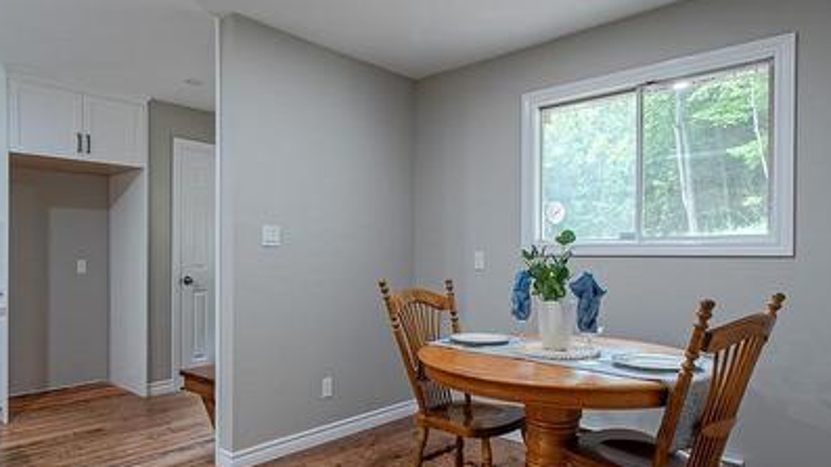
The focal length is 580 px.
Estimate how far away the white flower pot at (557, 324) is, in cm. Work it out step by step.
Endpoints: (555, 300), (555, 352)
True span ≈ 19.5 cm
Apparent span = 352 − 300 = 52 px
Distance = focal length × true span / apparent span = 580 × 19.5 / 52 = 217.5 cm
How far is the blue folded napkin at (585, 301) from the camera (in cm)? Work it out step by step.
Endpoints: (584, 271), (595, 332)
True span ≈ 23.5 cm
Apparent span = √((595 − 584)² + (332 − 271)²) = 62 px
Distance = focal length × true span / apparent span = 580 × 23.5 / 62 = 219.8 cm
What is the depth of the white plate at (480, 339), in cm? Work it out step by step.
Endpoints: (449, 339), (510, 339)
True span ≈ 26.0 cm
Apparent span = 510 − 449 = 61 px
Distance = focal length × true span / apparent span = 580 × 26.0 / 61 = 247.2 cm
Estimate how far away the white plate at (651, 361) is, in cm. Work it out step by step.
Endpoints: (612, 358), (682, 364)
True span ≈ 23.6 cm
Apparent span = √((682 − 612)² + (364 − 358)²) = 70 px
Distance = focal length × true span / apparent span = 580 × 23.6 / 70 = 195.5 cm
